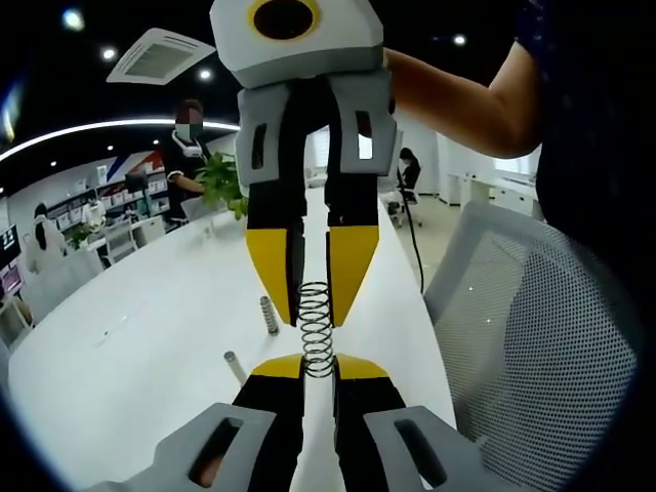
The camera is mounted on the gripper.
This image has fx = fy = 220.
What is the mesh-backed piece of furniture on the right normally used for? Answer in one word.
Sitting
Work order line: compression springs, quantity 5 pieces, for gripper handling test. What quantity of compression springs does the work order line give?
The work order line gives a quantity of 5 pieces.
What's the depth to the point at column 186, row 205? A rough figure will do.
Approximately 48 inches.
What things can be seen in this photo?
There are two grippers with yellow tips, some metal springs or coiled parts, a table, chairs, a green plant and several people.
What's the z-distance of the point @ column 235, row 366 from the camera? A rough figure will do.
Approximately 7 inches.
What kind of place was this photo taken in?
An office or lab
